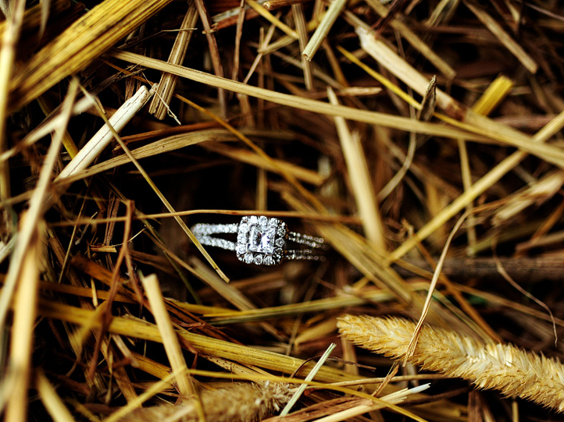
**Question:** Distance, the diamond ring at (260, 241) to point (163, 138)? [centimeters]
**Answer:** It's about 2.0 centimeters.

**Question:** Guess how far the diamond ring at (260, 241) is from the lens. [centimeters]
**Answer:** Looks like 7.8 centimeters.

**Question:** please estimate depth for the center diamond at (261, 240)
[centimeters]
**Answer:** The depth is 7.8 centimeters.

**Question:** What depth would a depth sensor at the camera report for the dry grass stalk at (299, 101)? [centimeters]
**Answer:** Roughly 8.0 centimeters.

